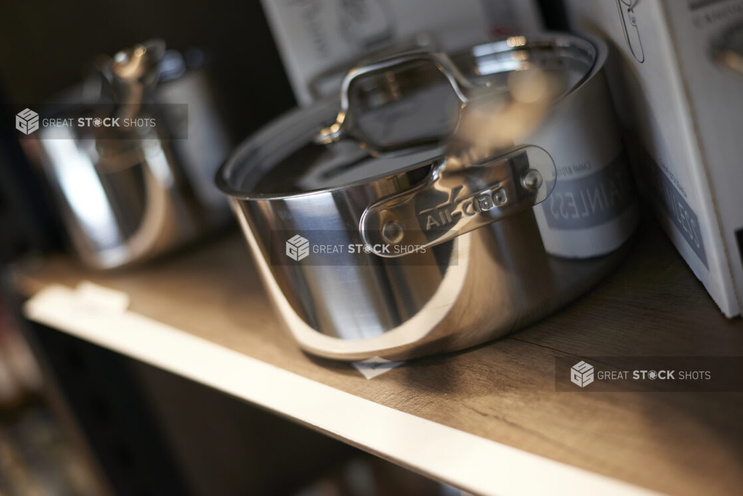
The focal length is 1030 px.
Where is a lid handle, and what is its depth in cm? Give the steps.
Location: (383, 67)
Endpoints: (314, 139), (451, 61)
Apparent size = √((451 - 314)² + (139 - 61)²) = 158 px
Actual size ≈ 8.7 cm
Distance = focal length × actual size / apparent size = 1030 × 8.7 / 158 = 56.7 cm
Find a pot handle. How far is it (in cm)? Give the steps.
Location: (458, 200)
Endpoints: (362, 237), (553, 163)
Apparent size = √((553 - 362)² + (237 - 163)²) = 205 px
Actual size ≈ 9.6 cm
Distance = focal length × actual size / apparent size = 1030 × 9.6 / 205 = 48.2 cm
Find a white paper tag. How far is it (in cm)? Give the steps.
Location: (102, 297)
Endpoints: (75, 290), (128, 306)
Apparent size = √((128 - 75)² + (306 - 290)²) = 55 px
Actual size ≈ 4.1 cm
Distance = focal length × actual size / apparent size = 1030 × 4.1 / 55 = 76.8 cm
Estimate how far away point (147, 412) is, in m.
0.947
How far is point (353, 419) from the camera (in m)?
0.497
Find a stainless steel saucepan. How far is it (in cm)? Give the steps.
Location: (436, 198)
Endpoints: (258, 263), (617, 132)
Apparent size = √((617 - 258)² + (263 - 132)²) = 382 px
Actual size ≈ 18.8 cm
Distance = focal length × actual size / apparent size = 1030 × 18.8 / 382 = 50.7 cm
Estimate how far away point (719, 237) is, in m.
0.461
